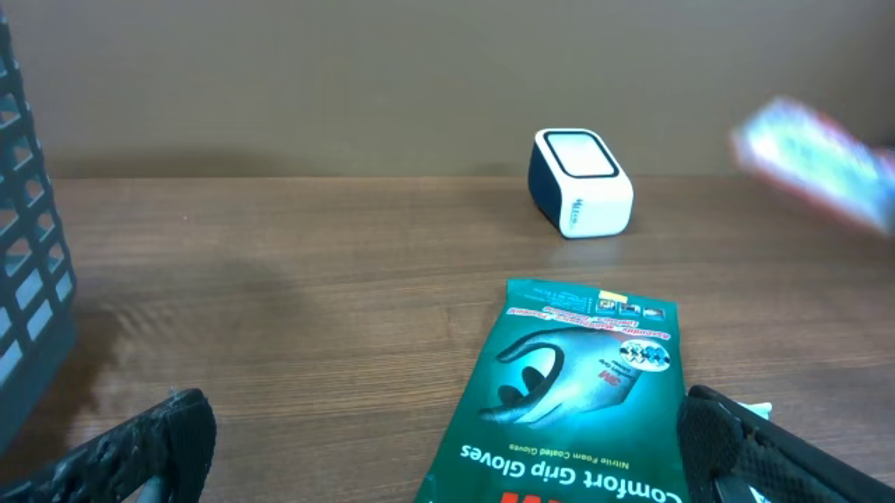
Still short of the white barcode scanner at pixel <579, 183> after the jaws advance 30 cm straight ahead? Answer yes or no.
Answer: Yes
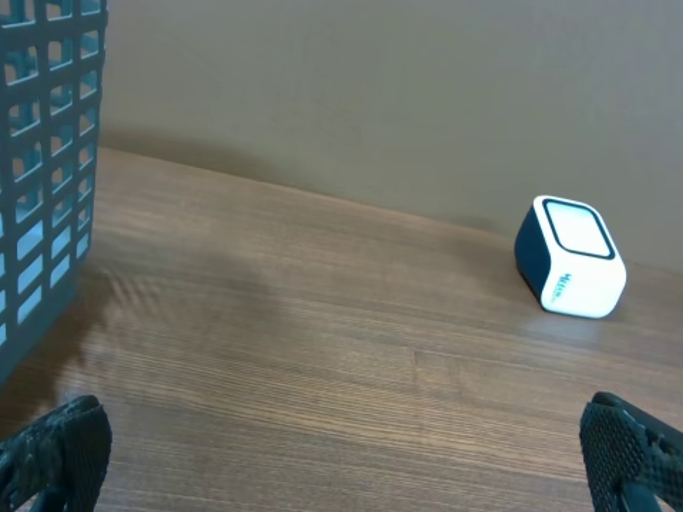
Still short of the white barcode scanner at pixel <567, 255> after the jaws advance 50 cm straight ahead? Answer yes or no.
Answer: No
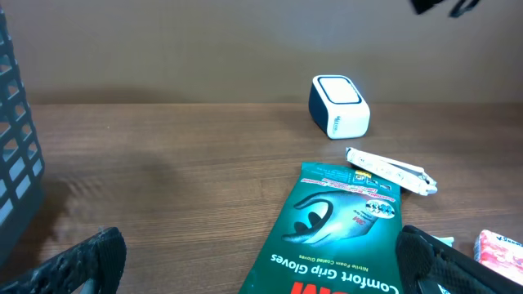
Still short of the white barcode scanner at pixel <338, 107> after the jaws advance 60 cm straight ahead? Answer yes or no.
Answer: No
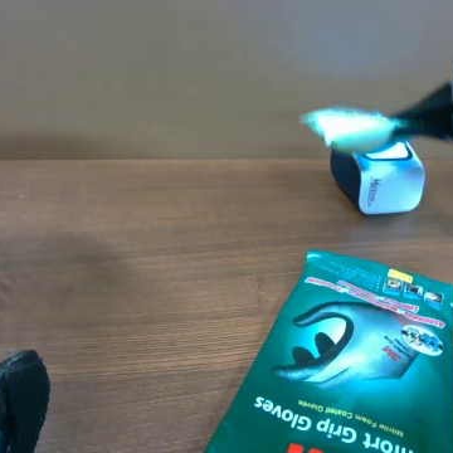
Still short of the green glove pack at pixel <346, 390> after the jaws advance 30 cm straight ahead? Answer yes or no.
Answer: No
